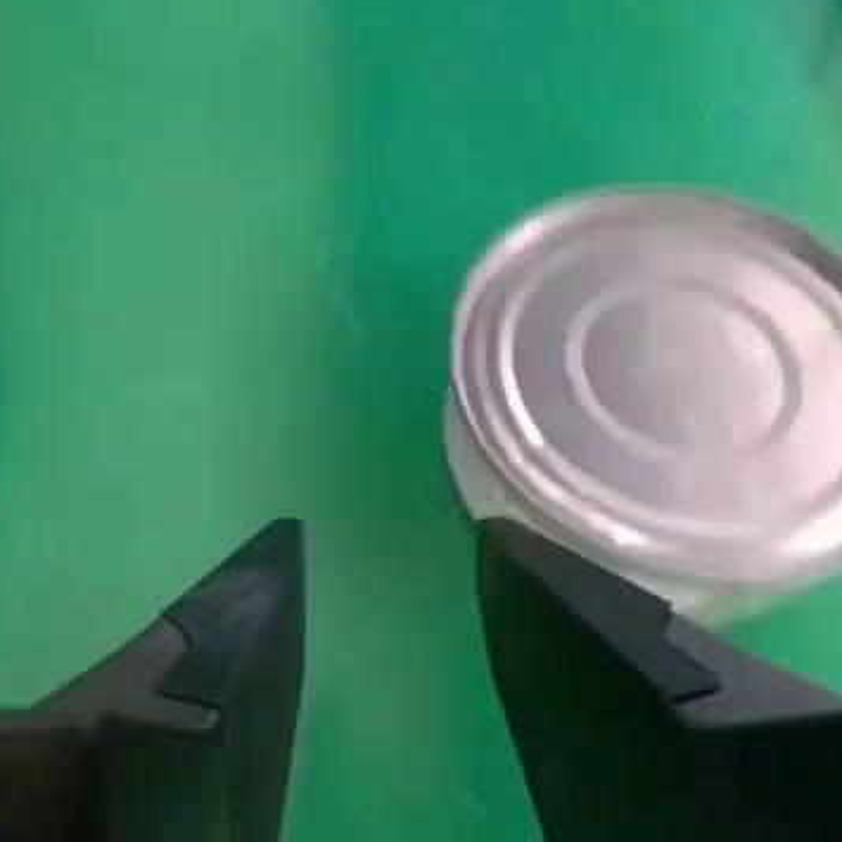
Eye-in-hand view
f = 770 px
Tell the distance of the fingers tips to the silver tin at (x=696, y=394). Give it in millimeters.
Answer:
60 mm
